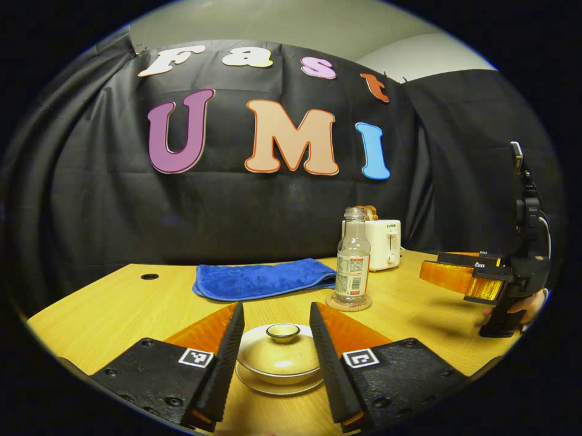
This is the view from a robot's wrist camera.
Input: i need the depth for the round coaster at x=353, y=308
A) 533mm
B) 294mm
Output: B)
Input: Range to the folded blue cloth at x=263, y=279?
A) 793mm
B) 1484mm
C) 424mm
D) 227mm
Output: C)
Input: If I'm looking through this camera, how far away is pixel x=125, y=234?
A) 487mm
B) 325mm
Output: A)
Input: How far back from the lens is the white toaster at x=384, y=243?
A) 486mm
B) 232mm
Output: A)
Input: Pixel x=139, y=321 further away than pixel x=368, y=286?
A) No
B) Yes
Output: A)
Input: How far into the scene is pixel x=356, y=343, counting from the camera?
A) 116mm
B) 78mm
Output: B)
